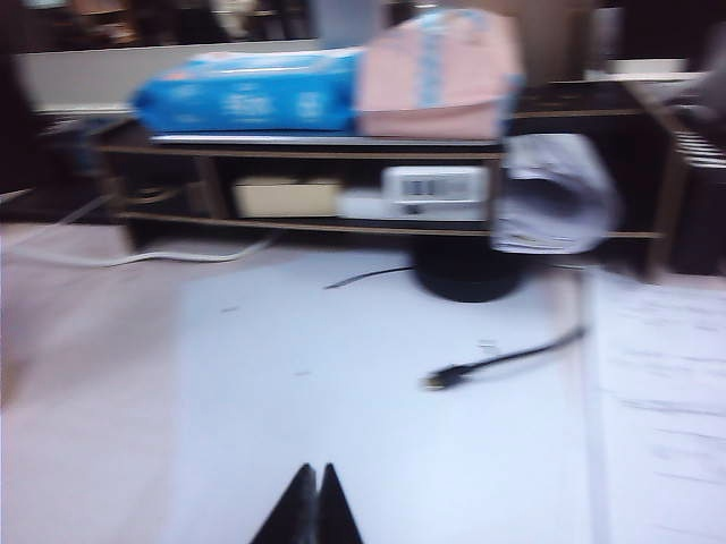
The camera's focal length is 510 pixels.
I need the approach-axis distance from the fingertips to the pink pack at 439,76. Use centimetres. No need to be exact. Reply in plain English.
Looking down the gripper's axis, the fingertips are behind the pink pack at 439,76 by 33 centimetres.

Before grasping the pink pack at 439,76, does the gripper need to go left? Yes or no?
No

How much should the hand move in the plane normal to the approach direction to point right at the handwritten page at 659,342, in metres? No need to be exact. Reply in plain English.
Aligning the claw with the handwritten page at 659,342 in the end effector's frame takes 0.20 metres right and 0.14 metres down.

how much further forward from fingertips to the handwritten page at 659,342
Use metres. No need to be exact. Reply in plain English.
Projected onto the approach axis, the distance from the fingertips to the handwritten page at 659,342 comes to 0.21 metres.

